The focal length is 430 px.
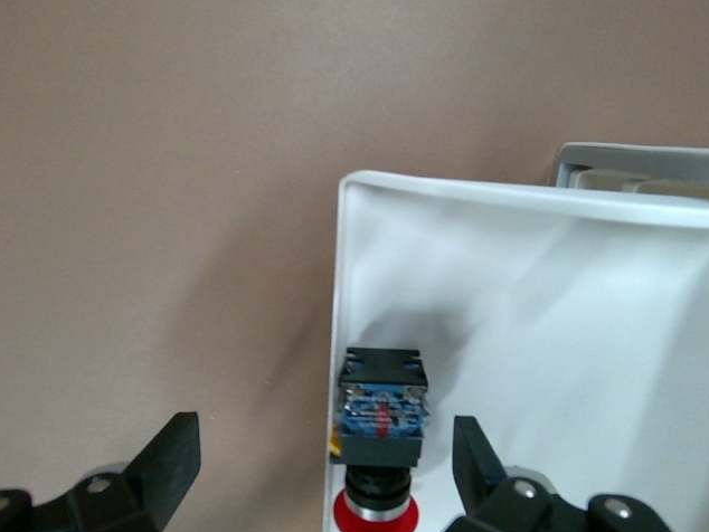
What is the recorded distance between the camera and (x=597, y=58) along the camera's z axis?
279 mm

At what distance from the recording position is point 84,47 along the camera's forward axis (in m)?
0.29

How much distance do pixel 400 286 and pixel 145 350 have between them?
0.27 metres

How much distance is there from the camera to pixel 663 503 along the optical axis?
0.687 ft

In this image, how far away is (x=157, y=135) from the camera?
30.4cm

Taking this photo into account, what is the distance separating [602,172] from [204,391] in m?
0.34

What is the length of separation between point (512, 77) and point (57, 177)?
32.9 centimetres

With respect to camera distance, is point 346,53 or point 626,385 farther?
point 346,53

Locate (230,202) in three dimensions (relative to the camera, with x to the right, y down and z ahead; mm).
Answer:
(-91, -46, 318)

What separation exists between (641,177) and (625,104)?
11.8cm

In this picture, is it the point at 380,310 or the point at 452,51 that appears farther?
the point at 452,51

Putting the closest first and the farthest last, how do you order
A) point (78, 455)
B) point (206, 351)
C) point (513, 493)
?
point (513, 493)
point (206, 351)
point (78, 455)

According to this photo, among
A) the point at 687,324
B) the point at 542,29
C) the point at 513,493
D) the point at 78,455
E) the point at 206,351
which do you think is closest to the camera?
the point at 513,493

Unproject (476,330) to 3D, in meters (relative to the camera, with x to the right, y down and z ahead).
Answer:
(0.054, 0.028, 0.190)

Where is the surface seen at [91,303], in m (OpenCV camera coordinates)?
(-0.212, 0.030, 0.348)

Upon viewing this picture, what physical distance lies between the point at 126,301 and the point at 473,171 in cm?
28.6

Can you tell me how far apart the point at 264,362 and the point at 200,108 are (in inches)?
7.92

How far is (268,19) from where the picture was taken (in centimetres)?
27.9

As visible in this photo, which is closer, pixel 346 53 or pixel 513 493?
pixel 513 493

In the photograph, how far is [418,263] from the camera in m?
0.18

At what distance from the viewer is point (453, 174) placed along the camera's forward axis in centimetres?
30.6

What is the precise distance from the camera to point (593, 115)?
290 mm

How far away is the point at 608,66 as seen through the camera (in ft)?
0.92
